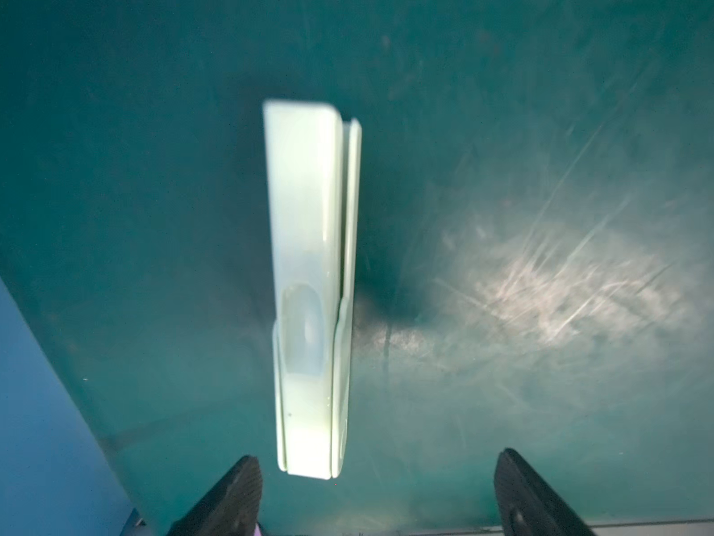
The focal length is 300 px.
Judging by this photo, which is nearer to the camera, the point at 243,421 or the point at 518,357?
the point at 518,357

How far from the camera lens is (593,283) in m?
0.117

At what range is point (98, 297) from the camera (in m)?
0.156

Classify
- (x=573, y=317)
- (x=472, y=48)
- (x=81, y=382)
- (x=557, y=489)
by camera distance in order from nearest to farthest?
(x=472, y=48), (x=573, y=317), (x=557, y=489), (x=81, y=382)

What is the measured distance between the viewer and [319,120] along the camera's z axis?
8.5 cm

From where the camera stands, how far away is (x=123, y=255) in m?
0.147

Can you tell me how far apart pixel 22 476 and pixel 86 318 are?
0.089 m

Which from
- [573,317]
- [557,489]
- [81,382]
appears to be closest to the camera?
[573,317]

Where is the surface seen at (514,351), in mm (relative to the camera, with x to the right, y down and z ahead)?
(72, 36, 131)

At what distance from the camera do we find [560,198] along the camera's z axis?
11.0cm

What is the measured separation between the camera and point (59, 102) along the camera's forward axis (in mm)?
129

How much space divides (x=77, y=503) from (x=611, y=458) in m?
0.306

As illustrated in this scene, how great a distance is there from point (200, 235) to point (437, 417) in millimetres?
139

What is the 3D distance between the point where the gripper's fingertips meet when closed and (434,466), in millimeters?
89

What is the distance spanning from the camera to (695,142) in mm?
98

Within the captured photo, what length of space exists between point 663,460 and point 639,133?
150mm

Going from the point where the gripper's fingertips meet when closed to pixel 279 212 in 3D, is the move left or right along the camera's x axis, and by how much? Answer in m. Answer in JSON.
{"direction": "left", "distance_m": 0.030}

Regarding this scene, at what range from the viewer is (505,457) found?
8.2 centimetres

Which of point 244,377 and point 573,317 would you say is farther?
point 244,377

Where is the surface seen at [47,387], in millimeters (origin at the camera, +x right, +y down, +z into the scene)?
(-173, 63, 177)

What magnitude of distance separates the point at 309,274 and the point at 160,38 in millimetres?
99

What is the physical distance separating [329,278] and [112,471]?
0.217 m

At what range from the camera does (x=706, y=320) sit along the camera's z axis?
11.4 cm

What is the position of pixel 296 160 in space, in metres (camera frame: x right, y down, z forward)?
(-0.017, -0.029, 0.090)

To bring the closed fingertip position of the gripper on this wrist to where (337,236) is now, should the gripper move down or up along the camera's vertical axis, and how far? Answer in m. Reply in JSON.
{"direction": "up", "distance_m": 0.063}

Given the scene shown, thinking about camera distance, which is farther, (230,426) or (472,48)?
(230,426)

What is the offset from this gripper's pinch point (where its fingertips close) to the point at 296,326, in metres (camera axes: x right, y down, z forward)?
(-0.027, -0.034, 0.013)
